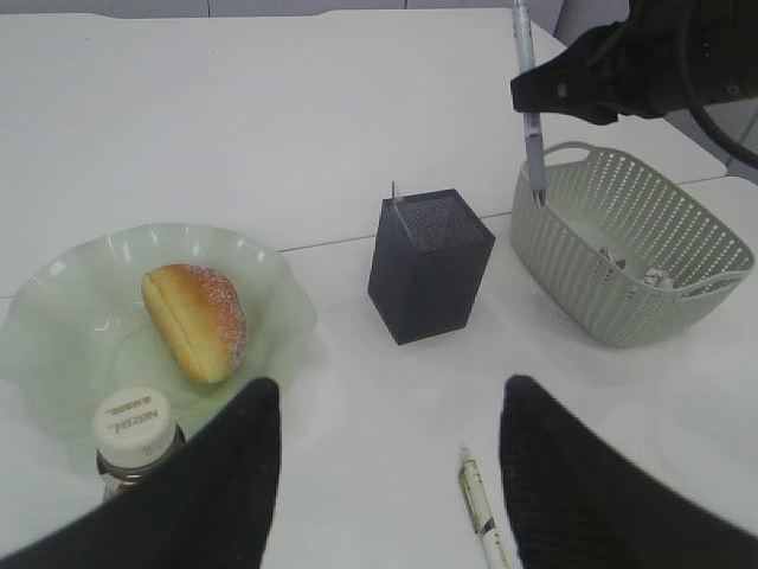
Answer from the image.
**Question:** The black pen holder seen at (432, 248) is how far from the camera?
**Answer:** ~44.5 centimetres

**Question:** Distance the end effector must still advance to come level with the bottle seen at (137, 433)?
**Answer:** ~10.3 centimetres

**Question:** Which direction, left or right, aligns the end effector with the black pen holder seen at (432, 248)?
**Answer:** right

**Question:** In the camera on the hand, the bottle seen at (137, 433) is how much up or down from the gripper center line?
**Answer:** down: 8.2 centimetres

**Question:** Give me the side offset to the bottle seen at (137, 433), measured from the fingertips.
**Answer:** left: 10.5 centimetres

